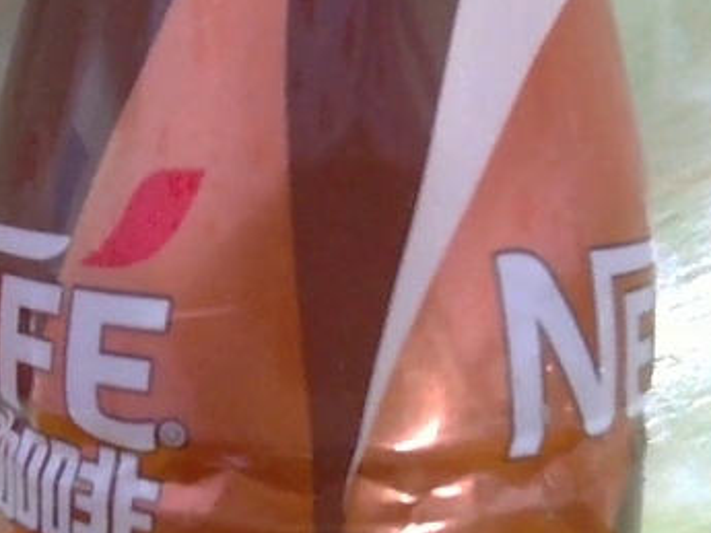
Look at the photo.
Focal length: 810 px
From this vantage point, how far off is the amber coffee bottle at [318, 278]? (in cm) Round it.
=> about 5 cm
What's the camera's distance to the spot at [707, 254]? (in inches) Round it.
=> about 4 in
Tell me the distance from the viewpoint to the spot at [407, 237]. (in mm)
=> about 52 mm
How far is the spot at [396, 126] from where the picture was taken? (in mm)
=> about 52 mm
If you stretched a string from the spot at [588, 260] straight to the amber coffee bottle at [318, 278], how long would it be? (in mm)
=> about 20 mm
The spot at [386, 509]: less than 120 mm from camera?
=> yep
